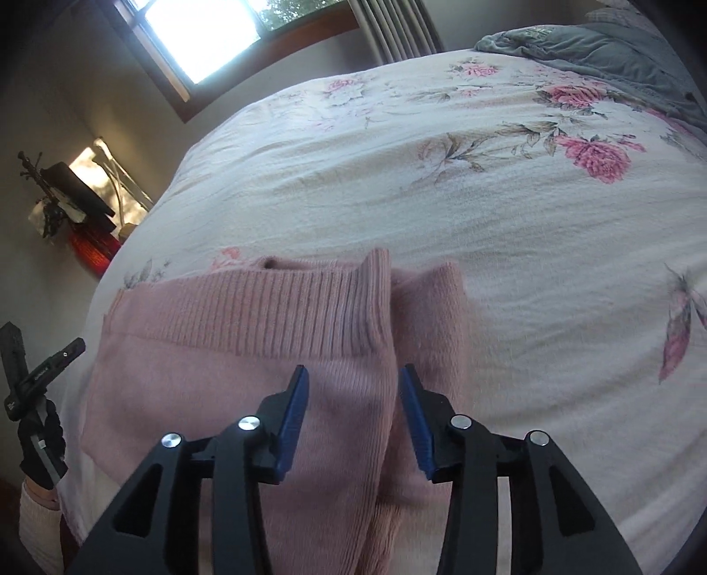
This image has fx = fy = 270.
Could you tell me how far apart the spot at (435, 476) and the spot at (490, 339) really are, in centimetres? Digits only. 11.2
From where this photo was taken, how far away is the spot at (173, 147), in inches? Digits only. 59.8
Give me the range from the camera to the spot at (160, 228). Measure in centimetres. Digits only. 41.8
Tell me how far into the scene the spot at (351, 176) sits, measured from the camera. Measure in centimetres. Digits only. 29.2
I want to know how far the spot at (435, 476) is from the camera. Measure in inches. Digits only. 2.6
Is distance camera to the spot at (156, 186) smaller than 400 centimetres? yes
